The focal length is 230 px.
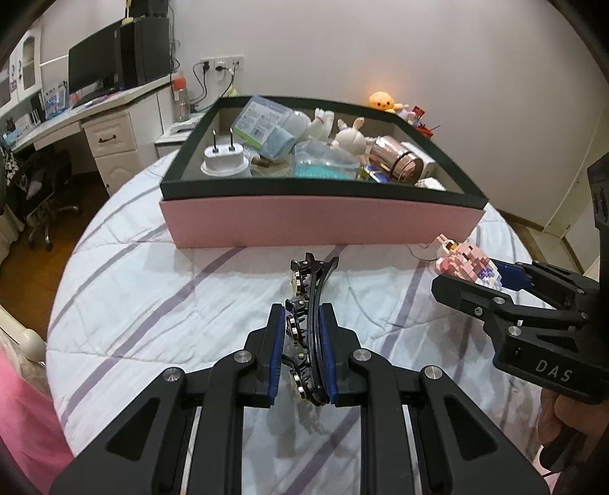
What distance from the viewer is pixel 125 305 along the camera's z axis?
0.412 ft

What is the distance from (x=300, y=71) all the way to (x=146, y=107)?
2.614 ft

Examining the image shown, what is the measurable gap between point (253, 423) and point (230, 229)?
125 millimetres

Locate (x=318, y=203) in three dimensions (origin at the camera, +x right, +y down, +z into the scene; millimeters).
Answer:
(13, -31, 153)

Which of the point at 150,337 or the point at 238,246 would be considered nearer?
the point at 150,337

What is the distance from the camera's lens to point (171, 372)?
0.063 meters

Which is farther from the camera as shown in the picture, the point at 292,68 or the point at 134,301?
the point at 292,68

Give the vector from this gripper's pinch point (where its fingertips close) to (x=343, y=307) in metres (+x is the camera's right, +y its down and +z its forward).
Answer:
(0.029, 0.002, 0.019)

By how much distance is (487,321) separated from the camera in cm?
8.7

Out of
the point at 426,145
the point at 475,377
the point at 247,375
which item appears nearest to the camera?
the point at 247,375

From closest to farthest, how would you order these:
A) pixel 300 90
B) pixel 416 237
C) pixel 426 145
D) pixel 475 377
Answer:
1. pixel 475 377
2. pixel 416 237
3. pixel 426 145
4. pixel 300 90

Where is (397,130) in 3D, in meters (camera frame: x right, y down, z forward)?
(0.156, -0.191, 0.315)

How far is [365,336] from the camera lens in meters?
0.137

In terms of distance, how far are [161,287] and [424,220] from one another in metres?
0.208

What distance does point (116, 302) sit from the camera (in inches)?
4.93

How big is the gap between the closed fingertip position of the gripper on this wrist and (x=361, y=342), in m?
0.045

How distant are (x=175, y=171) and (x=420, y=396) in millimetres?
192

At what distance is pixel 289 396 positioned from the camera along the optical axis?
0.108 meters

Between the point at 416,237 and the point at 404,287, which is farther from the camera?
the point at 416,237

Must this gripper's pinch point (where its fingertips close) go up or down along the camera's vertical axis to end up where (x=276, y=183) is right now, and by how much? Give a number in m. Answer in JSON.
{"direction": "up", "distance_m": 0.076}

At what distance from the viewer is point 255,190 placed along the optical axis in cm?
14.1

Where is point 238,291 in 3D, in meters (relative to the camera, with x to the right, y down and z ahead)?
(-0.039, 0.026, 0.148)

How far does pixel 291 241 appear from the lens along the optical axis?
177mm

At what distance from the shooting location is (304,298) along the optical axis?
12.9 centimetres

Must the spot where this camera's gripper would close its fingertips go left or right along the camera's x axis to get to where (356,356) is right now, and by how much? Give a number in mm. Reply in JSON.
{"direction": "right", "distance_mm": 20}

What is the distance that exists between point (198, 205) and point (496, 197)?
234.3 centimetres
